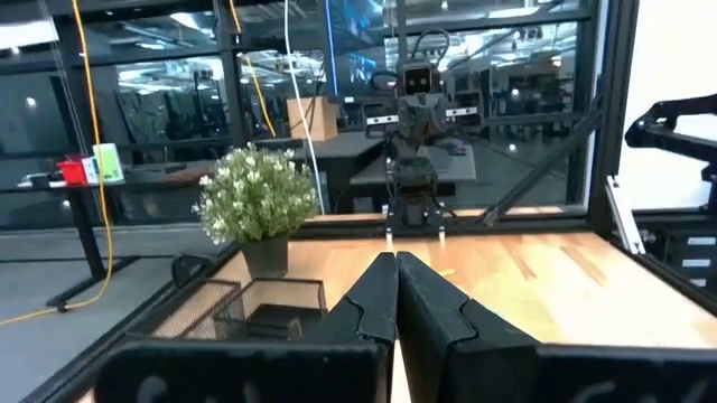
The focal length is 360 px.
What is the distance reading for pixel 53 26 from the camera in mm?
3072

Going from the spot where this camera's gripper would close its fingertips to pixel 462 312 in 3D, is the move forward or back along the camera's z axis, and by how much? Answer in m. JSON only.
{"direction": "back", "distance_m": 0.041}

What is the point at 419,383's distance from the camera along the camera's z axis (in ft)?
0.25

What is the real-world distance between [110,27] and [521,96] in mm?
3717

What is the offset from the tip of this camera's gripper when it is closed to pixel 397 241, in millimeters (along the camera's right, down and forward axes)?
(61, 54, 627)

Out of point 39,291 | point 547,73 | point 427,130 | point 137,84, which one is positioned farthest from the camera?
point 137,84

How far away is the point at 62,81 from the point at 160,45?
93.4 cm

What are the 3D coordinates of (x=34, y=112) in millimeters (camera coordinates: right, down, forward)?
(-3023, -857, 3311)

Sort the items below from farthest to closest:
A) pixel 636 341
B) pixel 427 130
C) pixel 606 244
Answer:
1. pixel 606 244
2. pixel 427 130
3. pixel 636 341

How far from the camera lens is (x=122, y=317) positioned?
2088 mm

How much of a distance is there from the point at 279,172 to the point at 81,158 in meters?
2.13

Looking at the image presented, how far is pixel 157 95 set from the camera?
336.4 centimetres

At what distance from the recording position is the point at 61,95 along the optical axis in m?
3.27

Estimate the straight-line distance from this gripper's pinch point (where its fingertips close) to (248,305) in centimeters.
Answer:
42.9

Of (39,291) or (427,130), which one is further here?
(39,291)

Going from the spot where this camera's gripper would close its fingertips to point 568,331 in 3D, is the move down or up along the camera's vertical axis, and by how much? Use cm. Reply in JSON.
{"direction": "down", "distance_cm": 13.0}

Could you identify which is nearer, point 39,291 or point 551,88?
point 39,291

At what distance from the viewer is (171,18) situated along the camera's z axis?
126.47 inches

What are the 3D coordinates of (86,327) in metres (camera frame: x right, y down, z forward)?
(-1.546, 0.686, 2.016)

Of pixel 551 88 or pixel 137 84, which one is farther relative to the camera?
pixel 137 84

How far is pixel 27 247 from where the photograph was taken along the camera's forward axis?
338.8cm

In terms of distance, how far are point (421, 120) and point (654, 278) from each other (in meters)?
0.41

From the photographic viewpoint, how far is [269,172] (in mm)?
543

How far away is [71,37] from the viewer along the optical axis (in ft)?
10.27

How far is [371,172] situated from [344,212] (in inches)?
5.68

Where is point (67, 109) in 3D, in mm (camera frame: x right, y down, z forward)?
(-2709, -887, 3303)

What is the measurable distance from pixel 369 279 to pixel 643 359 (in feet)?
0.18
